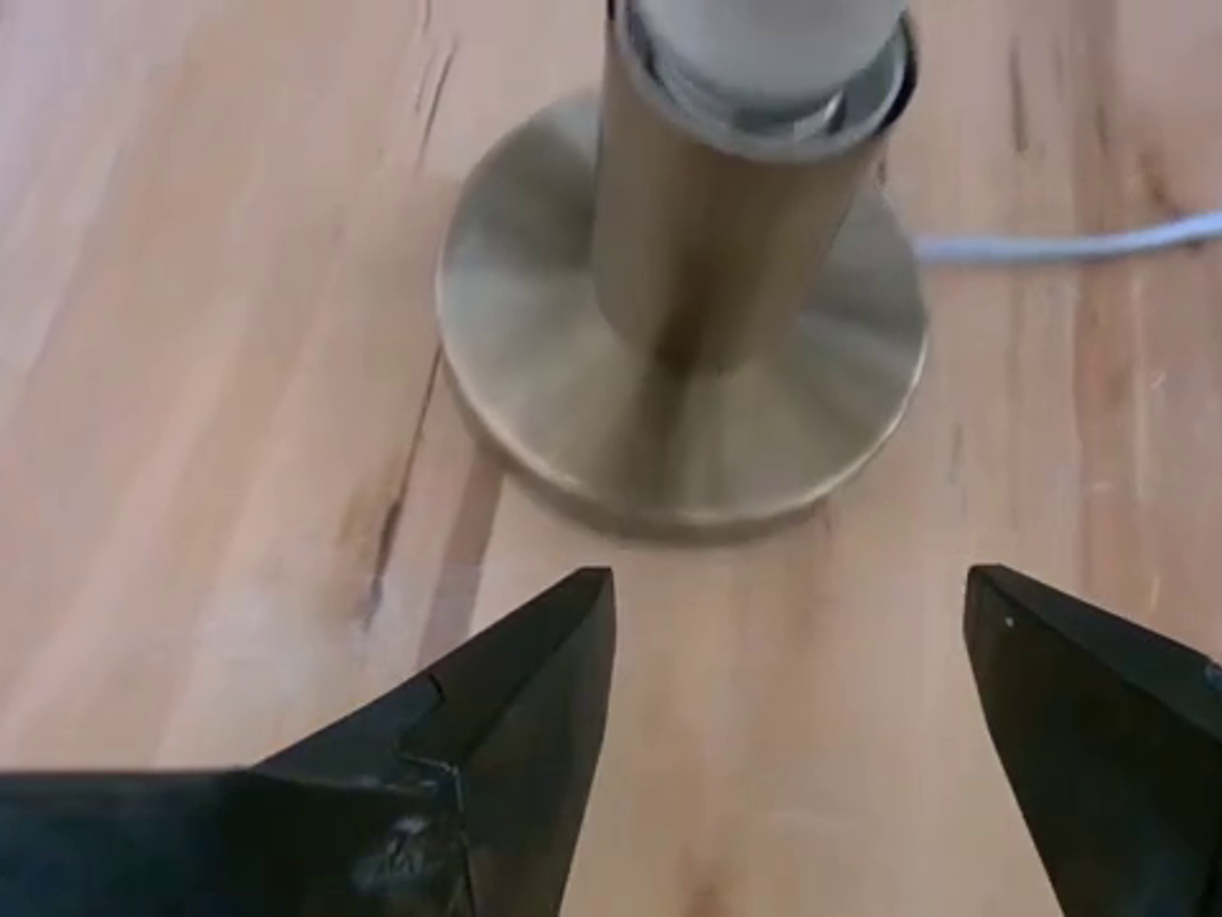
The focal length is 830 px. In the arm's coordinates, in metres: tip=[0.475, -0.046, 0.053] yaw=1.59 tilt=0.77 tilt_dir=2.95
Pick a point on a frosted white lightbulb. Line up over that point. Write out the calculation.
Frosted white lightbulb: pixel (777, 52)
Going straight down, the gripper lands at: (722, 671)
Error right in the picture ≈ -0.010 m (as if seen from straight overhead; perspective puts the point's pixel right of the landing spot)
Error up in the picture ≈ 0.061 m
Picture right, in the arm's axes = (cos(yaw), sin(yaw)) = (cos(1.59), sin(1.59)) = (-0.019, 1.000)
Picture up, in the arm's axes = (-sin(yaw), cos(yaw)) = (-1.000, -0.019)
Move = error right × picture right + error up × picture up = -0.010 × (-0.019, 1.000) + 0.061 × (-1.000, -0.019) = (-0.061, -0.011) m
New position = tip + move = (0.475, -0.046) + (-0.061, -0.011) = (0.414, -0.057) m
Distance to move = √((-0.061)² + (-0.011)²) = 0.062 m
Lined up to begin with (within 0.02 m)? 0.062 ≥ 0.02, so no
